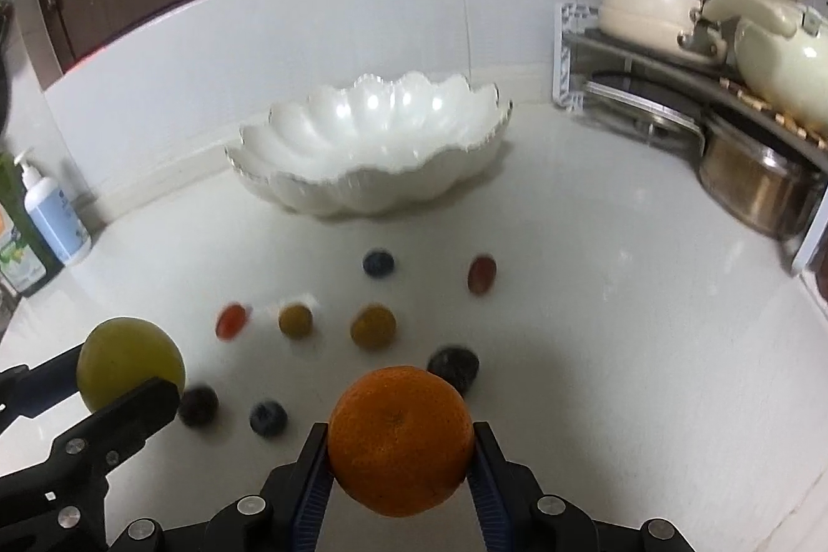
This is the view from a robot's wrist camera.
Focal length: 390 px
Prompt: To nest the dimpled orange @ (399, 428) onto the blue berry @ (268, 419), which horizontal direction must the dimpled orange @ (399, 428) move as the camera sees it: left or right?
A. left
B. right
Response: A.

Prompt: Say the blue berry is blown rightward. Does it drift toward the edge or the middle of the image?
A. the middle
B. the edge
Response: A.

Prompt: If this were one lens of a stereo pair, which would show the smaller disparity between left and right images: the dimpled orange @ (399, 428) or the blue berry?
A. the dimpled orange
B. the blue berry
Response: B.

Prompt: If two balls were rolled at equal speed straight from the camera, one to the dimpled orange @ (399, 428) and one to the blue berry, which object would be hit first, the blue berry or the dimpled orange @ (399, 428)?
A. the dimpled orange
B. the blue berry
Response: A.

